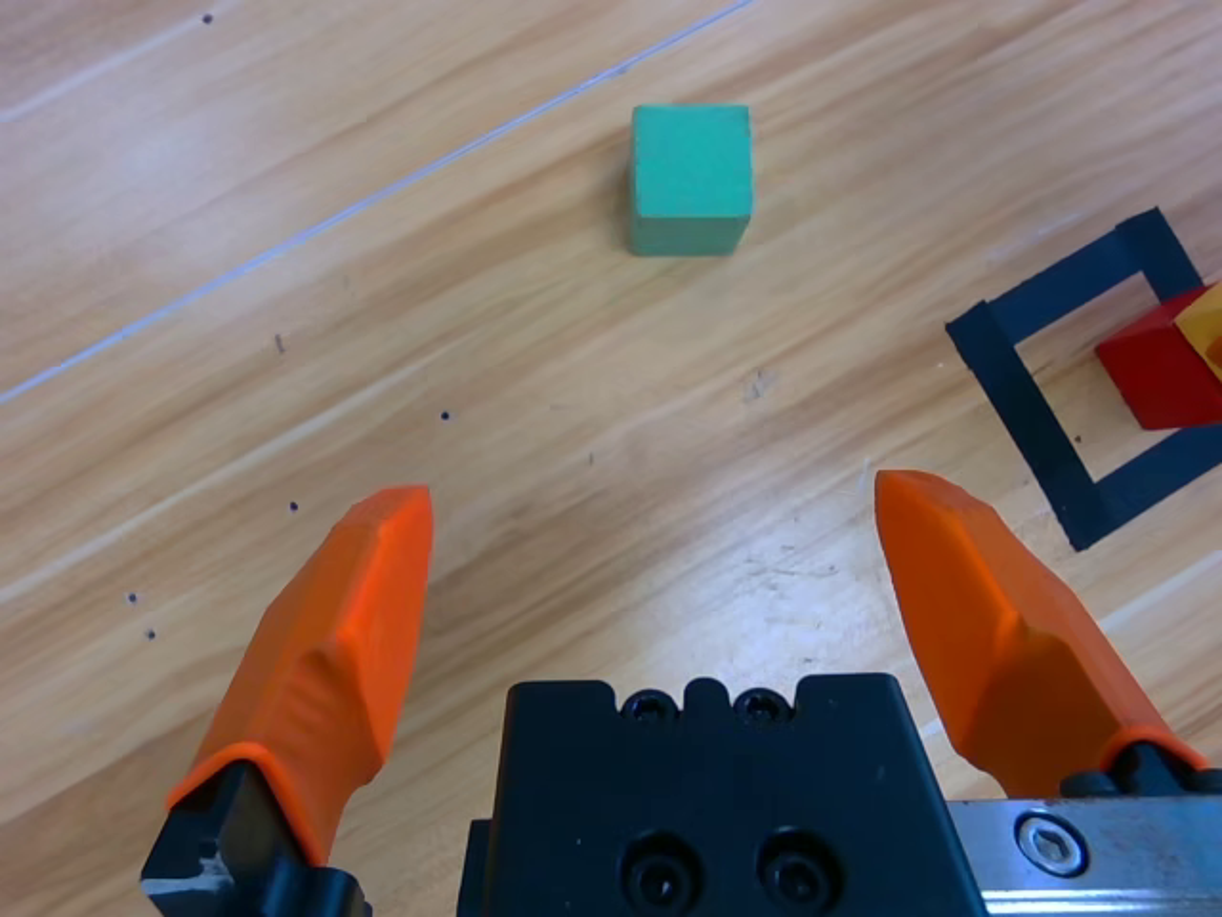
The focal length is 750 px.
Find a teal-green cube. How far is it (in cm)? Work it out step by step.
Position in the image: (692, 178)
Opposite edges: (690, 104), (690, 256)
Size in pixels = 256 - 104 = 152 px
Physical size ≈ 5.4 cm
Depth = focal length · physical size / size in pixels = 750 · 5.4 / 152 = 26.6 cm
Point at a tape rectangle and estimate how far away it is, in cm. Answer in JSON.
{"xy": [1012, 394], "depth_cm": 29.6}
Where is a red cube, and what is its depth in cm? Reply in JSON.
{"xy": [1156, 363], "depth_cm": 27.4}
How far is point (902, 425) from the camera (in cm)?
29.4
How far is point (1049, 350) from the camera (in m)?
0.30
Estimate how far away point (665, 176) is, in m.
0.26
